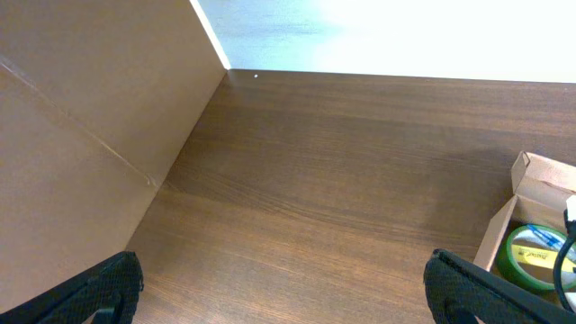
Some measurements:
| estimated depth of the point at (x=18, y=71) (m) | 0.42 |
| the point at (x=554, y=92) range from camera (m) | 0.61 |
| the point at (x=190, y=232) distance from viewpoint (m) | 0.62 |
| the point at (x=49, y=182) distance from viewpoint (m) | 0.48 |
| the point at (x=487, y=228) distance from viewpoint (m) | 0.50 |
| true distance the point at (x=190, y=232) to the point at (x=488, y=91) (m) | 0.73 |
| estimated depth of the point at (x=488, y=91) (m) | 0.65 |
